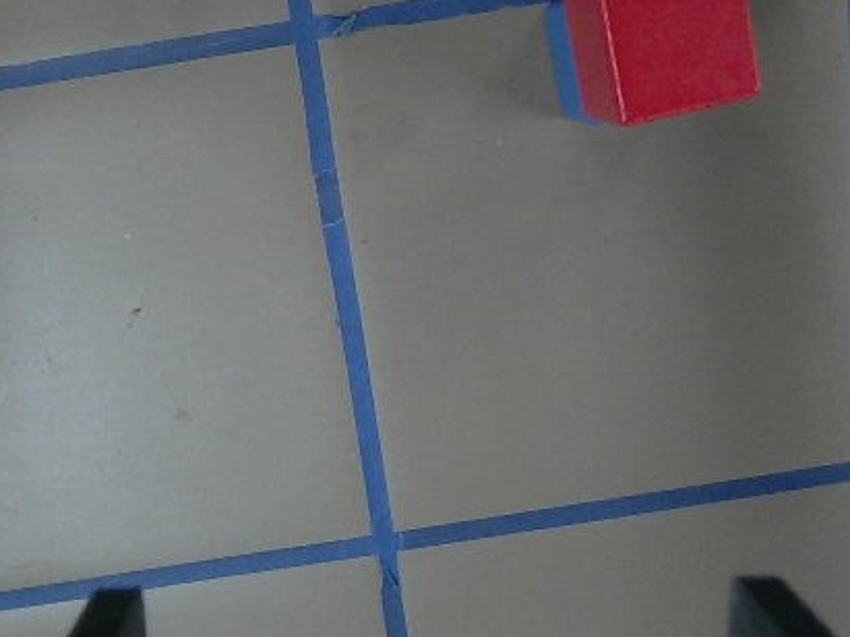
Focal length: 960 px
**Question:** Say whether the red block is less than 0.5 metres from the pincer tips.
**Answer:** yes

